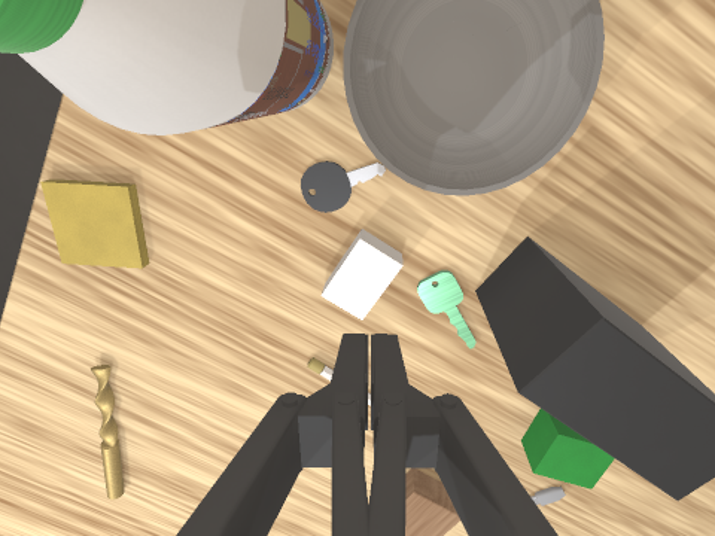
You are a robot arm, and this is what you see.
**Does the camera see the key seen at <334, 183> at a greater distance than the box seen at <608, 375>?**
yep

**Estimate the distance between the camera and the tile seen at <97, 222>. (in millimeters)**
about 238 millimeters

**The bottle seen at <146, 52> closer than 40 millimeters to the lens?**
nope

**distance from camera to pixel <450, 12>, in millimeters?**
about 188 millimeters

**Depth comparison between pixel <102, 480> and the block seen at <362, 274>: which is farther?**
pixel <102, 480>

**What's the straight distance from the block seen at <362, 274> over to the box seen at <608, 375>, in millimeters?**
about 123 millimeters

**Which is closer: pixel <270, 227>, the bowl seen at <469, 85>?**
the bowl seen at <469, 85>

